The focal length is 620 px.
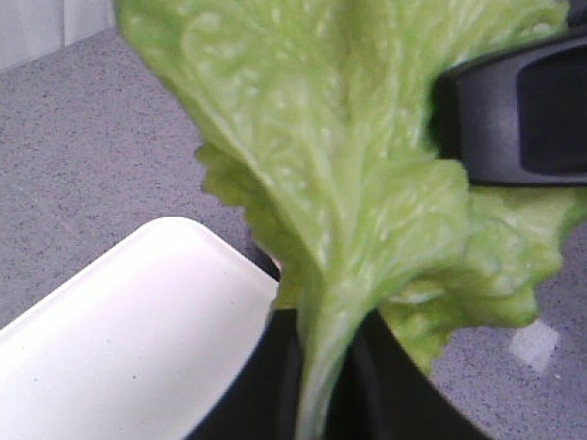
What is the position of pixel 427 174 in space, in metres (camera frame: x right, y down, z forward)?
(0.024, -0.008, 0.110)

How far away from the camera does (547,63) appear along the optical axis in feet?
0.381

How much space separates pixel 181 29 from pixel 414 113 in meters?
0.044

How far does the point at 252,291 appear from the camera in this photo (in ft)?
1.596

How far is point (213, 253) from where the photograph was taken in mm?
500

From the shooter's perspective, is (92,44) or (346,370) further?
(92,44)

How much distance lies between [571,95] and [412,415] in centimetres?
7.6

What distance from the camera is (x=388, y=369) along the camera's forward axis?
0.301 feet

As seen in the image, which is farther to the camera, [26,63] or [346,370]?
[26,63]

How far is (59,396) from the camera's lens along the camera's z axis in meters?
0.412

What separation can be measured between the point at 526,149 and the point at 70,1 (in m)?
0.590

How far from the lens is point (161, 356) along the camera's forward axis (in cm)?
44.3

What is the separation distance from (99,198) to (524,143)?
0.458 meters

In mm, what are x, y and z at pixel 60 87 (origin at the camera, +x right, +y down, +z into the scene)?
(-223, -128, 603)

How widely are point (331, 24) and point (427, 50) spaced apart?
19 mm

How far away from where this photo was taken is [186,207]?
1.762 ft

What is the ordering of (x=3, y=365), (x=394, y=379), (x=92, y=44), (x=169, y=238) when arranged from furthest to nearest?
(x=92, y=44) > (x=169, y=238) > (x=3, y=365) > (x=394, y=379)

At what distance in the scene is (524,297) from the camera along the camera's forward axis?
0.120 meters

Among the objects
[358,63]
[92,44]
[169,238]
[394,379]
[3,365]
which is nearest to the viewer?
[394,379]

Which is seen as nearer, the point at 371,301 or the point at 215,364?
the point at 371,301

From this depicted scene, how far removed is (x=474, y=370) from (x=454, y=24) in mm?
421

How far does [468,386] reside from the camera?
48.1cm

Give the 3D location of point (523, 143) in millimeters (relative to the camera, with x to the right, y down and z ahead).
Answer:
(44, -14, 116)
